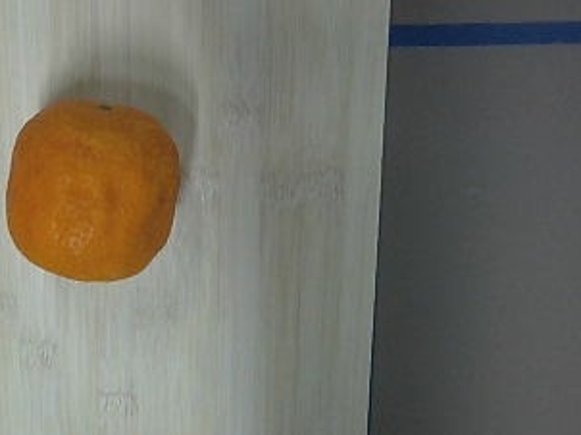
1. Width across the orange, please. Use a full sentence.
The breadth of the orange is about 0.070 metres.
